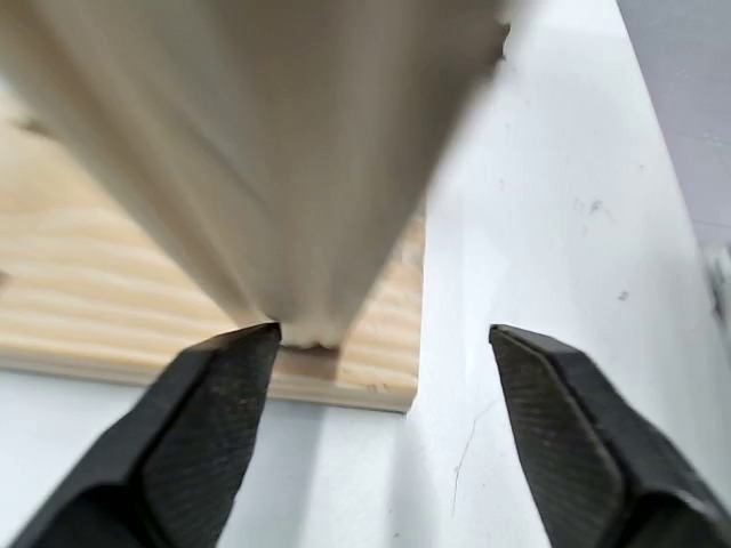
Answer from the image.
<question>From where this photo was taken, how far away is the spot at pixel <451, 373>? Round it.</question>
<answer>16 centimeters</answer>
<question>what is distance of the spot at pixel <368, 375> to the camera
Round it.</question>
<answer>13 centimeters</answer>
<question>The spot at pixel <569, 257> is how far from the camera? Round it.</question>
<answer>19 centimeters</answer>
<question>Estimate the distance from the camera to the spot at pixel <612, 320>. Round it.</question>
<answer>18 centimeters</answer>
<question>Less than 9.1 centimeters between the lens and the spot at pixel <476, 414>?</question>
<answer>no</answer>
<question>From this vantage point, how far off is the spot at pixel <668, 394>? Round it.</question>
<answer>16 centimeters</answer>
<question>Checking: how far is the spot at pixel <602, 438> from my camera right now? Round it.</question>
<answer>5 centimeters</answer>
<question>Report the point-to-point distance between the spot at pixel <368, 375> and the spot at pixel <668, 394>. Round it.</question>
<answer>15 centimeters</answer>
